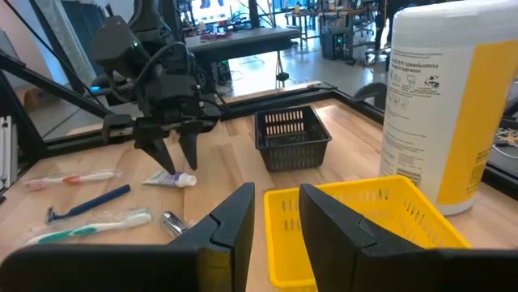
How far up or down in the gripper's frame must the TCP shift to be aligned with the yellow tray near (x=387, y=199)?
9.7 cm down
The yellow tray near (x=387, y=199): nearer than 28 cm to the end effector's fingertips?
Yes
